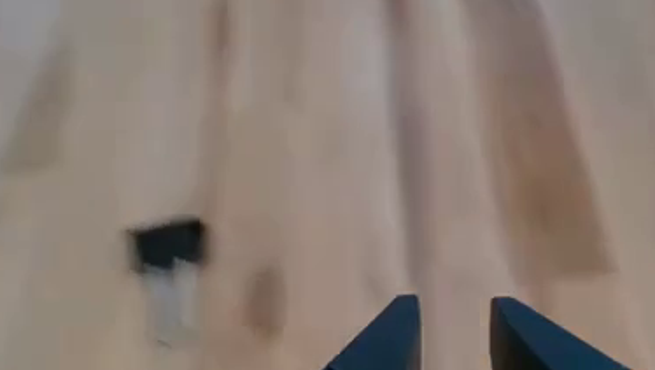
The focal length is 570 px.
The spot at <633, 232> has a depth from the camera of 0.228 metres.
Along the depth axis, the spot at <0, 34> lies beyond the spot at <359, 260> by 0.139 metres.
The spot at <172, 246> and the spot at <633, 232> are 0.208 metres apart.
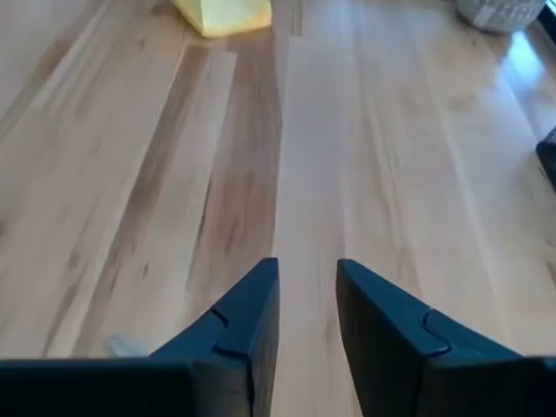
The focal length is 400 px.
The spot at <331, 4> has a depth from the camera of 0.441 metres.
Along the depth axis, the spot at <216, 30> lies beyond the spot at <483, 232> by 0.089 metres.
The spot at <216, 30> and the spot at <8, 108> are 0.180 metres apart.
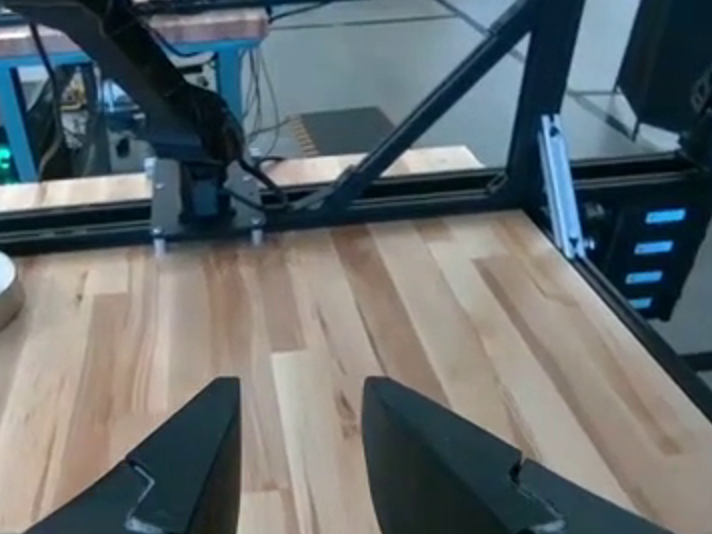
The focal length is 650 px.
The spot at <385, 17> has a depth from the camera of 4.712 metres.
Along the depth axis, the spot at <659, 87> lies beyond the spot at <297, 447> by 2.553 metres.
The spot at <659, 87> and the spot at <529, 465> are 3.303 metres apart.
